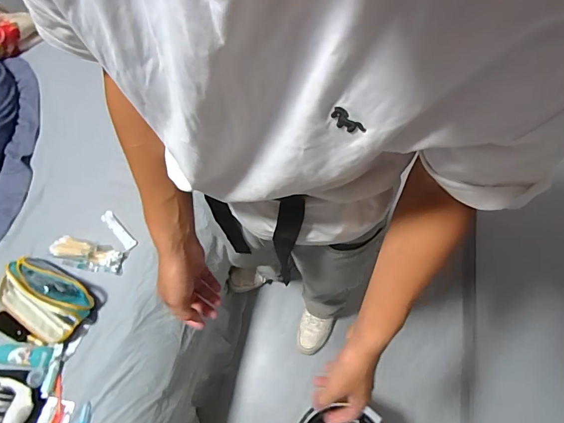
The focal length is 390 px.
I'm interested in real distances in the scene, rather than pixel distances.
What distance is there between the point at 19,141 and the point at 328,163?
1.199 m

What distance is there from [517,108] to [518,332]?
1.053 metres

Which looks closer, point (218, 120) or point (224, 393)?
point (218, 120)

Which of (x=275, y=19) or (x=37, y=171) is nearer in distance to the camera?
(x=275, y=19)

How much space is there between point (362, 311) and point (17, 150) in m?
1.133

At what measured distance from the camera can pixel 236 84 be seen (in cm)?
25.8

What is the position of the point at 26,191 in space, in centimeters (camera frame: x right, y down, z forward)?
(-70.8, -5.8, 110.1)

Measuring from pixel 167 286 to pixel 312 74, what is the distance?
384mm

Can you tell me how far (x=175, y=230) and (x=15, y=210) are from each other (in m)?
0.817

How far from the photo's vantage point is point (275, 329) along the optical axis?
54.63 inches

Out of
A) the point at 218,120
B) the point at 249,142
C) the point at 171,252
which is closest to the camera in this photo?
the point at 218,120

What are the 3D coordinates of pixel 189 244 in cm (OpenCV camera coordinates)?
(-12.6, 4.5, 53.5)

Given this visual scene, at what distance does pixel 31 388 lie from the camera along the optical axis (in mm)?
879

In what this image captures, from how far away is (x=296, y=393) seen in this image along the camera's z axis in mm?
1299

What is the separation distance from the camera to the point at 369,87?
0.228 meters

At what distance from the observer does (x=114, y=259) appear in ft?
3.250

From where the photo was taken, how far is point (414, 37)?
0.632ft

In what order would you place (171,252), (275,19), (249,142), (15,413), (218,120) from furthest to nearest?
(15,413) → (171,252) → (249,142) → (218,120) → (275,19)

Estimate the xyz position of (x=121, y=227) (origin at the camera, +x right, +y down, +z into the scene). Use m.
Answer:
(-0.418, 0.042, 1.028)

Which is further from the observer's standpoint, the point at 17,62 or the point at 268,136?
the point at 17,62

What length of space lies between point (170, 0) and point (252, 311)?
1295 mm

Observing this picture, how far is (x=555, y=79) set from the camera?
18.5cm

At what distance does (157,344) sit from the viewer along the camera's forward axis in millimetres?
958
